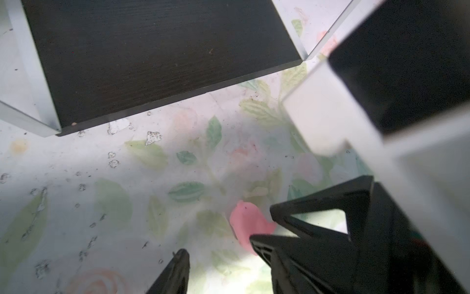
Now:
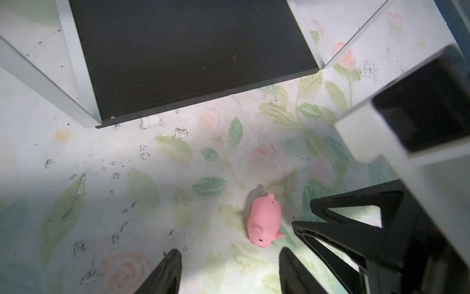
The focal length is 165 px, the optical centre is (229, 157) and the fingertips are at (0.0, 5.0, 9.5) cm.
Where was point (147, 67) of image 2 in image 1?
[112, 66]
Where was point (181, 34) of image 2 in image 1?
[150, 28]
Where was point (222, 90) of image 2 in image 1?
[198, 88]
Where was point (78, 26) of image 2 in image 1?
[31, 24]
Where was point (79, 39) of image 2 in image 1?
[33, 39]
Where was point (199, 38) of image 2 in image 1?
[170, 32]
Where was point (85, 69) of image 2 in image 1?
[40, 72]
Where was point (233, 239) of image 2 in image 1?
[213, 247]
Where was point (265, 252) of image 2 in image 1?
[249, 258]
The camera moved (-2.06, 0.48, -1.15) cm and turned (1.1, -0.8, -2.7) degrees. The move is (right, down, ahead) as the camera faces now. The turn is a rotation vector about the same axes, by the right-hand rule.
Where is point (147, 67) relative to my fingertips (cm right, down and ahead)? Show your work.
Same point in image 1: (112, 66)
Lens distortion: small
With the camera's turn undone = (112, 66) rotated by (-1.1, 0.8, 2.7) degrees = (121, 66)
Disparity in x = 121 − 147 = -26 px
Pixels from centre = 121 − 229 = -108 px
Depth = (focal length × move right − pixels from centre × move ahead) / disparity = (165 × (-2.06) − (-108) × (-1.15)) / (-26) = (-339.9 − 124.2) / (-26) = -464.1 / (-26) = 17.9 cm
Right of the camera ≈ -8.9 cm
Down from the camera ≈ -9.2 cm
From the fingertips = (right, down, depth) − fingertips = (-8.9, -9.2, 17.9) − (0.0, 5.0, 9.5) = (-8.9, -14.2, 8.4) cm
Between the fingers? no
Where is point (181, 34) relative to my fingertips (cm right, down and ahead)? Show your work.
Same point in image 1: (150, 28)
Lens distortion: small
With the camera's turn undone = (150, 28) rotated by (-1.1, 0.8, 2.7) degrees = (160, 30)
Disparity in x = 160 − 181 = -21 px
Pixels from centre = 160 − 229 = -69 px
Depth = (focal length × move right − pixels from centre × move ahead) / disparity = (165 × (-2.06) − (-69) × (-1.15)) / (-21) = (-339.9 − 79.35) / (-21) = -419.25 / (-21) = 20.0 cm
Right of the camera ≈ -5.8 cm
Down from the camera ≈ -14.0 cm
From the fingertips = (right, down, depth) − fingertips = (-5.8, -14.0, 20.0) − (0.0, 5.0, 9.5) = (-5.8, -19.0, 10.5) cm
Between the fingers? no
